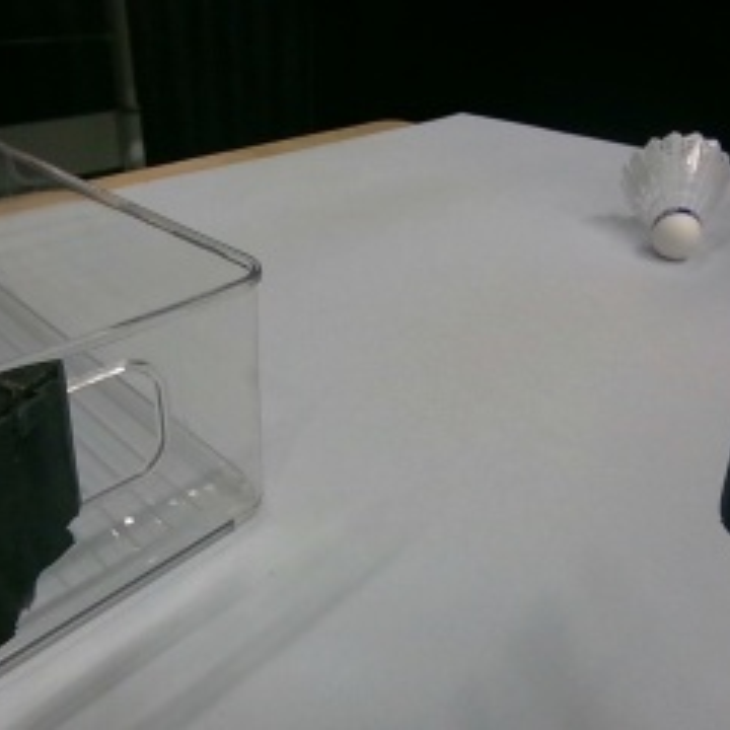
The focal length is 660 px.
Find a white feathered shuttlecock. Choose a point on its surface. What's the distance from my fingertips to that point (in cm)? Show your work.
Where the fingertips would meet: pixel (394, 409), depth ≈ 11.4 cm
White feathered shuttlecock: pixel (673, 190), depth ≈ 39.2 cm
Ahead = object depth - fingertip depth = 39.2 - 11.4 = 27.8 cm
Right of the fingertips ≈ 19.1 cm
Down from the fingertips ≈ -11.2 cm
Straight-line distance = √(ahead² + right² + down²) = √(27.8² + 19.1² + (-11.2)²) = 35.5 cm
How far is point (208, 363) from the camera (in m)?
0.16
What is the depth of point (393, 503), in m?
0.21
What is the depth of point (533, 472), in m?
0.22
